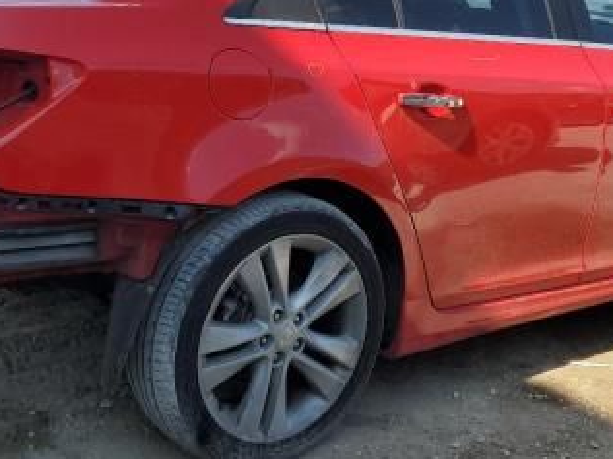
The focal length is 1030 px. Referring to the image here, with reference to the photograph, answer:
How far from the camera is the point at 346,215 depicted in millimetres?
2879

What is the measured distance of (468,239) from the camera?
3169mm

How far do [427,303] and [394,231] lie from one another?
29 centimetres

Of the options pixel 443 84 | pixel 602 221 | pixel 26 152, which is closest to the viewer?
pixel 26 152

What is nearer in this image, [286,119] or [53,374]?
[286,119]

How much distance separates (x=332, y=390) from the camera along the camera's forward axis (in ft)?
9.82

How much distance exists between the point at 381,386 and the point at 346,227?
854mm

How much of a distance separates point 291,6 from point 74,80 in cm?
70

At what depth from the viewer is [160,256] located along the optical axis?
8.58ft

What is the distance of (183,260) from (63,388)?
899 millimetres

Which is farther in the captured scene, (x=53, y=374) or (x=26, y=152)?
(x=53, y=374)

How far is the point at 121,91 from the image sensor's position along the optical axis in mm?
2430

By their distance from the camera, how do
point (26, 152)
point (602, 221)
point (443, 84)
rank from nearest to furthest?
point (26, 152) < point (443, 84) < point (602, 221)

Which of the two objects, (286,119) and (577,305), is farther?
(577,305)

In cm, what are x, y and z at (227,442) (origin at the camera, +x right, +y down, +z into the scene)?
(-21, 56, 280)

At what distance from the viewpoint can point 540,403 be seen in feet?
11.4

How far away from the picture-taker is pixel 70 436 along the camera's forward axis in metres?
3.00

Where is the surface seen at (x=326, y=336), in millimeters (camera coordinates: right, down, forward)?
(57, 299, 2956)

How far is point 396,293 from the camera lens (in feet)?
10.1

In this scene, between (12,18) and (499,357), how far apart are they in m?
2.23

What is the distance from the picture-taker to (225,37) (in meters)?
2.62

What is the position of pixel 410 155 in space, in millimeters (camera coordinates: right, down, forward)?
(296, -211, 2946)

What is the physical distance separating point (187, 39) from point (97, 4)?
233 mm
